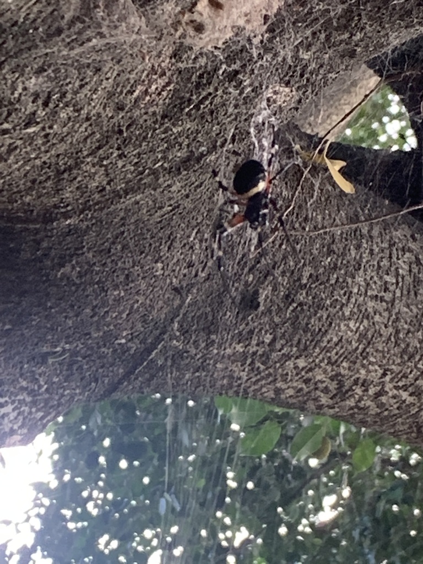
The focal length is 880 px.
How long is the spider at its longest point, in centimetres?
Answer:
7.2 centimeters
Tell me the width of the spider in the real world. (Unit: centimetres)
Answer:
4.5 centimeters
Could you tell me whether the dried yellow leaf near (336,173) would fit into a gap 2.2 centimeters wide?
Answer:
Yes
